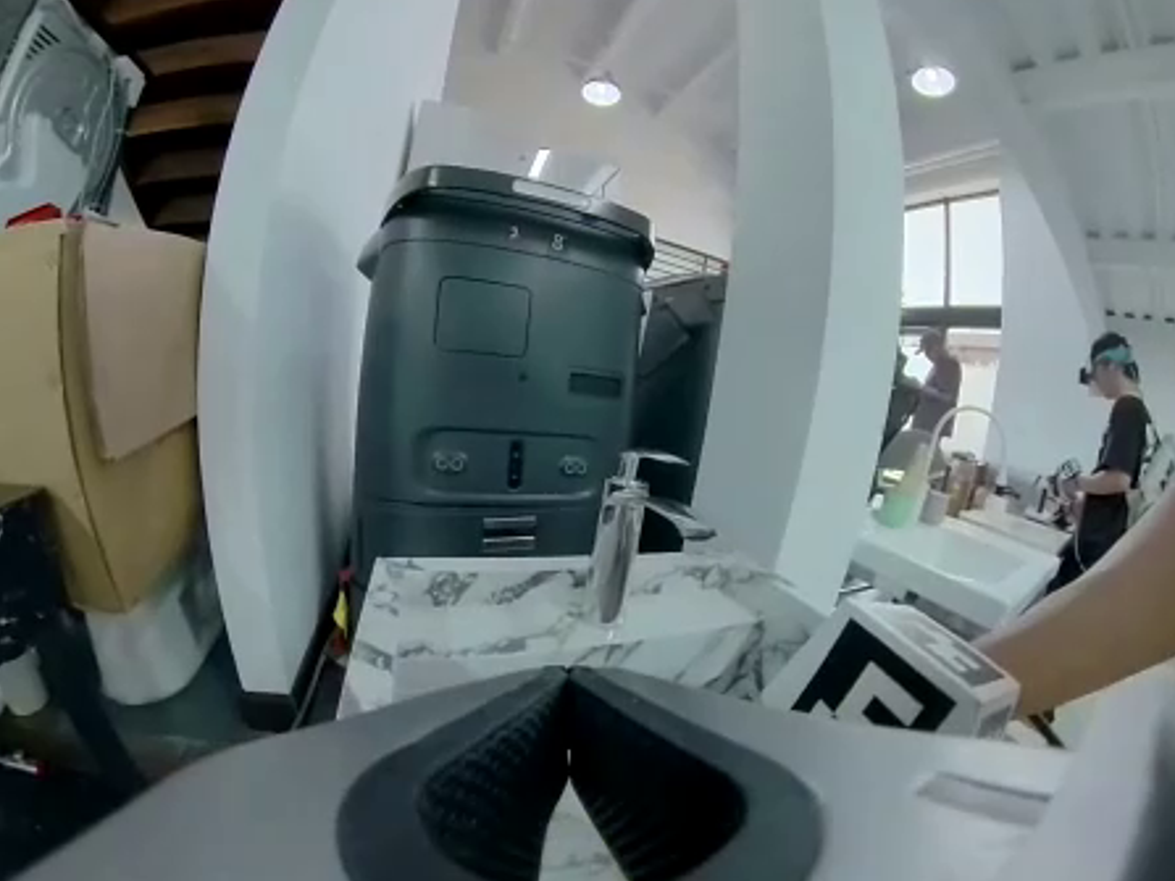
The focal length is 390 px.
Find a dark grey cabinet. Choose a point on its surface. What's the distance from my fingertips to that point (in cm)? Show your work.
Where the fingertips would meet: at (597, 658), depth ~ 11.0 cm
Dark grey cabinet: at (500, 380), depth ~ 66.3 cm
Ahead = object depth - fingertip depth = 66.3 - 11.0 = 55.3 cm
Right of the fingertips ~ -12.8 cm
Down from the fingertips ~ -22.0 cm
Distance = sqrt(ahead**2 + right**2 + down**2) = sqrt(55.3**2 + (-12.8)**2 + (-22.0)**2) = 60.9 cm
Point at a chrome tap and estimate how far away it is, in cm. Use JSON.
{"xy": [616, 545], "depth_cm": 36.1}
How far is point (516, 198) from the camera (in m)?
0.555
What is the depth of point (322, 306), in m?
0.732
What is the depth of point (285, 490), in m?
0.628
